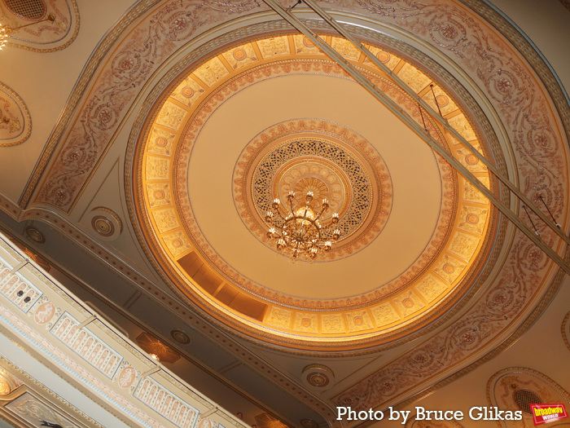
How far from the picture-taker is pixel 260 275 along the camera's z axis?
421 inches

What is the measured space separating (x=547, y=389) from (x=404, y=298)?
11.2 feet

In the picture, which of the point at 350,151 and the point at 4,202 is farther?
the point at 350,151

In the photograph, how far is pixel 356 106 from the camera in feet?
29.0

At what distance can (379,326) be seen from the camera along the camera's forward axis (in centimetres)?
1045

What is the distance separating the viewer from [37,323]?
5590mm

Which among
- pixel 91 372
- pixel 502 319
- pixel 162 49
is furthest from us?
pixel 502 319

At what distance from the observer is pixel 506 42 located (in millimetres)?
5879

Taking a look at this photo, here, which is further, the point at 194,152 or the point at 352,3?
the point at 194,152

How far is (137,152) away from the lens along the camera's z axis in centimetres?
828

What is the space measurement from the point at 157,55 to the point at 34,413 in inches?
221

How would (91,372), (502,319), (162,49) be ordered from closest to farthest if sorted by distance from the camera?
(91,372)
(162,49)
(502,319)

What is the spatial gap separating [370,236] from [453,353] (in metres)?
3.19

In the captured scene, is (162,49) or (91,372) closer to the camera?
(91,372)

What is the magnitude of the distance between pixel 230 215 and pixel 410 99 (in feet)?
16.1

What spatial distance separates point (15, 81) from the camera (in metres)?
6.89

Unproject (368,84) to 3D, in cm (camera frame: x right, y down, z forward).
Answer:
(112, -173, 559)

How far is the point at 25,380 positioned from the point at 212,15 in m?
5.78

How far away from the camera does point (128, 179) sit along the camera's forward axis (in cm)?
848

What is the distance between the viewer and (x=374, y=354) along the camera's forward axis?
9.88m

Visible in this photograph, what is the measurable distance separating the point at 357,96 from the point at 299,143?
5.44 ft

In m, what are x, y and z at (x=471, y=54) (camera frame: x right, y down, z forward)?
(2.80, -2.40, 6.29)

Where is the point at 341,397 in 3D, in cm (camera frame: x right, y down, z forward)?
(143, 462, 1055)
